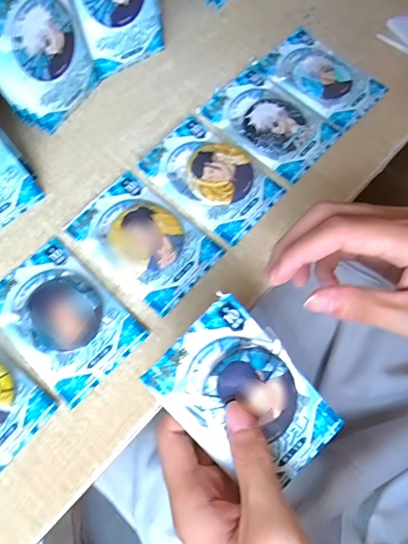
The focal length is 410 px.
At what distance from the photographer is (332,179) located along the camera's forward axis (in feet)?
1.107

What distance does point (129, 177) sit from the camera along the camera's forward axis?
0.326 m

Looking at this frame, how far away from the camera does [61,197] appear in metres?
0.320

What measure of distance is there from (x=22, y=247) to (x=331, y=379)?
12.13 inches

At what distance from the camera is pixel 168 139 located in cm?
33.4

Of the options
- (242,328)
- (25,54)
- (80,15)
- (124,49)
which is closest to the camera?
(242,328)

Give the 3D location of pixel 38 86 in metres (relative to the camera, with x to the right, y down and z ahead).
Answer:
(-0.123, -0.138, 0.302)

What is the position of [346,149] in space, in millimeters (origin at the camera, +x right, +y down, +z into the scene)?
(124, -107, 355)

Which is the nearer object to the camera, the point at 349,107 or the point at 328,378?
the point at 349,107

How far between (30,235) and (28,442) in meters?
0.146

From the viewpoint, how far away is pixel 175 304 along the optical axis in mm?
293

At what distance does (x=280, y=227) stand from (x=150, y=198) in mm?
105

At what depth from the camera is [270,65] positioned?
0.370 metres

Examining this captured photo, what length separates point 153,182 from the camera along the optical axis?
32.4cm

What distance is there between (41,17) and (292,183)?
0.217 m

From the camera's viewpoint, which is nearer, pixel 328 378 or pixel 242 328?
pixel 242 328

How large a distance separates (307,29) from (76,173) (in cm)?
26.4

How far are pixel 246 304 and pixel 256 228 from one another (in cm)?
6.0

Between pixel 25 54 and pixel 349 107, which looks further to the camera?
pixel 349 107

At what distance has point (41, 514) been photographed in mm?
247

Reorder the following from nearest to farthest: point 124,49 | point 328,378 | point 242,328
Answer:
point 242,328, point 124,49, point 328,378

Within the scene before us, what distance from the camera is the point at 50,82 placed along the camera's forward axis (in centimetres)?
30.9

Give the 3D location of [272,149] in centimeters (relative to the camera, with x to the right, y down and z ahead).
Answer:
(5.7, -10.1, 33.7)
